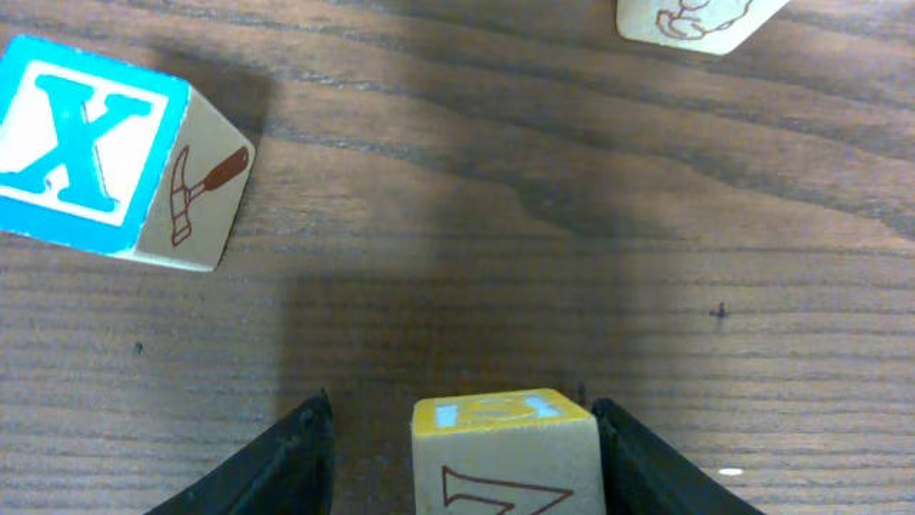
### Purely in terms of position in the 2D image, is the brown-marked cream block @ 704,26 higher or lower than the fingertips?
higher

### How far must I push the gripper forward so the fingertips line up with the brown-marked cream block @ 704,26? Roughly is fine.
roughly 48 mm

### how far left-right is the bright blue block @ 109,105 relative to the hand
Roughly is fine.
56 mm left

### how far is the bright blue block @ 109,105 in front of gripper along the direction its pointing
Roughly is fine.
roughly 6 mm

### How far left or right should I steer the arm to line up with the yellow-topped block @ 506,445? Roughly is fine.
8 mm right

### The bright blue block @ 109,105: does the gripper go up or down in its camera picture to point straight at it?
up

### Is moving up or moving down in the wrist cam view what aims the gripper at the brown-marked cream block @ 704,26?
up

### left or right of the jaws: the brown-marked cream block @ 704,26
right

